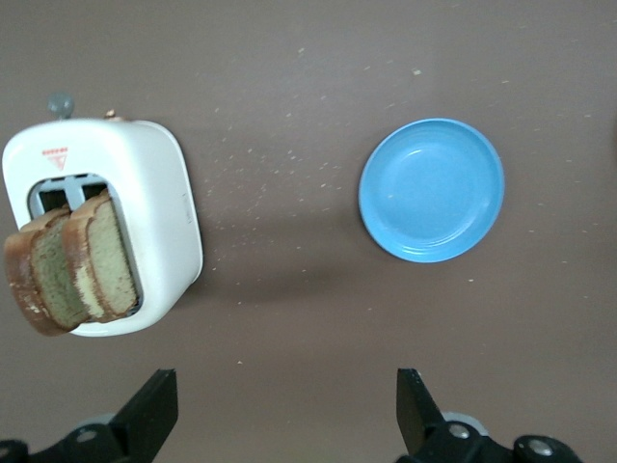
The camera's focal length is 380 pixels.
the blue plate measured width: 198 millimetres
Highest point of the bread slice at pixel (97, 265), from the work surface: 233 millimetres
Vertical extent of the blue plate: 22 millimetres
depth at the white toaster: 371 millimetres
